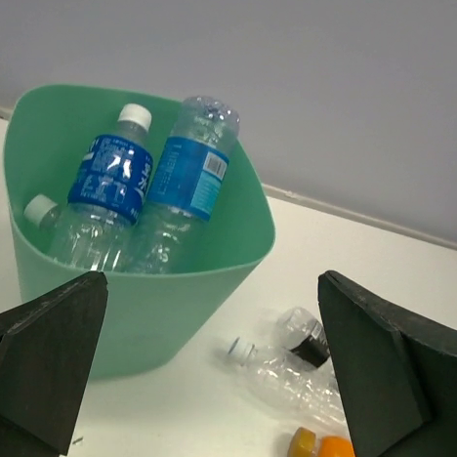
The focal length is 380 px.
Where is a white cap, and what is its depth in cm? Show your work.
Location: (132, 112)
Edge pixels: (121, 110), (150, 120)
Size in the image = √((150 - 121)² + (120 - 110)²) = 31 px
Actual size ≈ 2.9 cm
Depth = focal length × actual size / size in the image = 380 × 2.9 / 31 = 35.5 cm
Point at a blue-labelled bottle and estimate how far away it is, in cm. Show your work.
Location: (182, 195)
Edge pixels: (154, 178), (215, 200)
Size in the image = √((215 - 154)² + (200 - 178)²) = 65 px
Actual size ≈ 5.8 cm
Depth = focal length × actual size / size in the image = 380 × 5.8 / 65 = 33.9 cm
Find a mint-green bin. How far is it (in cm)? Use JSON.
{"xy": [156, 311], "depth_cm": 30.0}
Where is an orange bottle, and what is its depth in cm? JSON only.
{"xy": [329, 449], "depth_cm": 44.1}
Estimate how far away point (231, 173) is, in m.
0.372
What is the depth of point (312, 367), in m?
0.517
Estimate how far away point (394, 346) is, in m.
0.084
